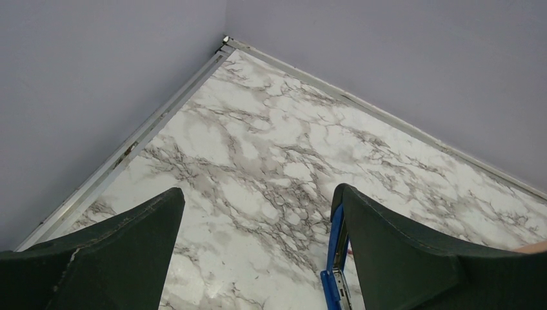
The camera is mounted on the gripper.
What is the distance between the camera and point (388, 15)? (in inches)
Depth: 21.7 in.
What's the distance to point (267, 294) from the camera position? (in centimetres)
About 41.4 cm from the camera.
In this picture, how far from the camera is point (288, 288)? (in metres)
0.425 m from the camera.
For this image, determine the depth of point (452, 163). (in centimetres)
66.9 cm.
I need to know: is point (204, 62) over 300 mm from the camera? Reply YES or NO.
YES
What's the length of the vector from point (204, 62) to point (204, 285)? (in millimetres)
About 520 mm apart.
